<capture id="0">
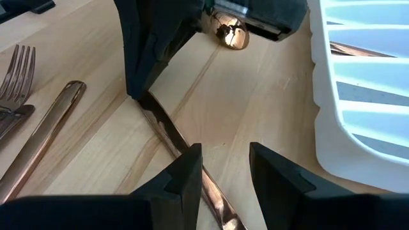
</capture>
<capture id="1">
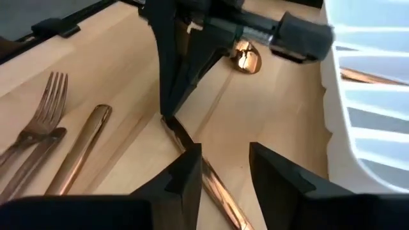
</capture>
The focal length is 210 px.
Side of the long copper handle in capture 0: left.
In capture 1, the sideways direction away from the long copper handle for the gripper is right.
